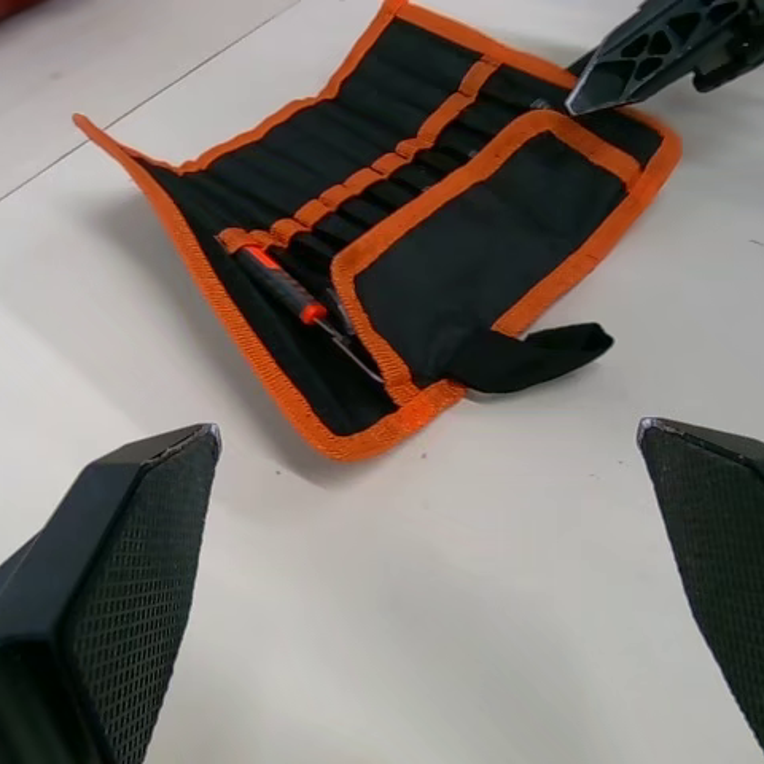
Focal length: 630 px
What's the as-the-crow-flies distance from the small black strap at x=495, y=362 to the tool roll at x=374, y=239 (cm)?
7.2 cm
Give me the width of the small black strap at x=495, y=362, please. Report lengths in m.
0.017 m
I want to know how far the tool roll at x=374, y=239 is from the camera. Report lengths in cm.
24.6 cm
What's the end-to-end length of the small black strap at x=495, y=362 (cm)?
5.2 cm
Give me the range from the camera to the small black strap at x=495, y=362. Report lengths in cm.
21.4 cm
